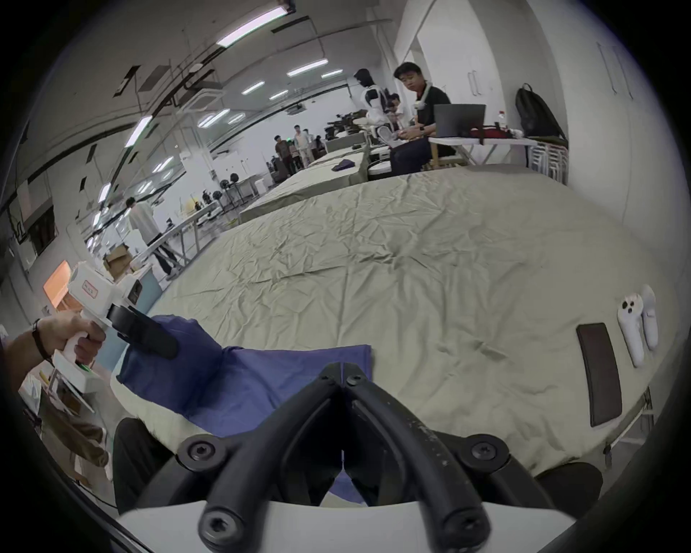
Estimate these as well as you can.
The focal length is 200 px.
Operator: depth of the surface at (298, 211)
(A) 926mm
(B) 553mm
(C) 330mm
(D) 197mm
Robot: (A) 926mm
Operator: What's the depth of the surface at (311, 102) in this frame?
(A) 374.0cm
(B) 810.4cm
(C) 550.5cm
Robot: (C) 550.5cm
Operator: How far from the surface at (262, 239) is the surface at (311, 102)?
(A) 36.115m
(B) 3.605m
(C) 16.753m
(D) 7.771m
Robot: (D) 7.771m
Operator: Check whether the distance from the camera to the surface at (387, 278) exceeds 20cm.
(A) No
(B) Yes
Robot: (B) Yes
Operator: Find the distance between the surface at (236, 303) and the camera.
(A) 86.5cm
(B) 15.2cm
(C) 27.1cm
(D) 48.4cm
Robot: (D) 48.4cm
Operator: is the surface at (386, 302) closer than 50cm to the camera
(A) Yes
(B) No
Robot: (A) Yes
